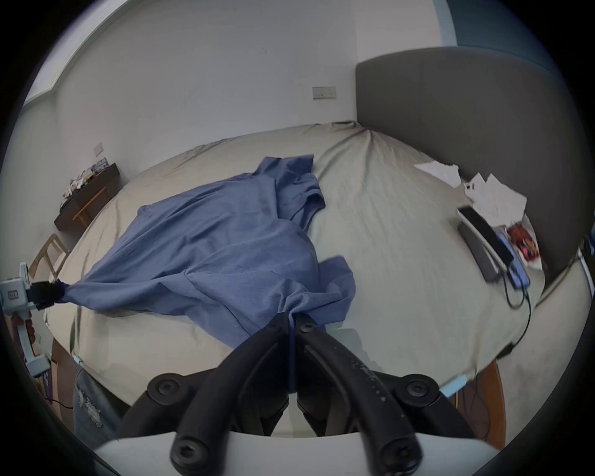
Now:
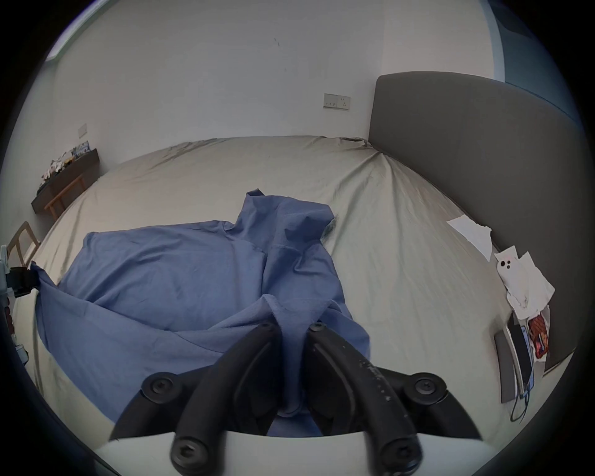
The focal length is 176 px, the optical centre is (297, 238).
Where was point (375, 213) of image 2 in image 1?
[350, 164]
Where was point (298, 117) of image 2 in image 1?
[293, 110]
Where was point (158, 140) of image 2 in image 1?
[175, 147]
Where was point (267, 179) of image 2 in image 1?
[273, 157]
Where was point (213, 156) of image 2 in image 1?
[228, 150]
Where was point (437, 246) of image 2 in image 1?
[398, 177]
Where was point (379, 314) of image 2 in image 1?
[346, 206]
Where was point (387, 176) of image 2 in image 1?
[366, 142]
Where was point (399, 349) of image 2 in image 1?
[360, 221]
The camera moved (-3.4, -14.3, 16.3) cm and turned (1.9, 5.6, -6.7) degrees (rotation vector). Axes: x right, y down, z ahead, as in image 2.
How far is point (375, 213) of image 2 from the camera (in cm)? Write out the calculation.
Same point in image 1: (350, 164)
Lens distortion: too large to triangulate
Depth ≈ 36.7 cm
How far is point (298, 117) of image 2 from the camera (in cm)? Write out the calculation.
Same point in image 1: (293, 110)
Lens distortion: too large to triangulate
Depth ≈ 94.7 cm
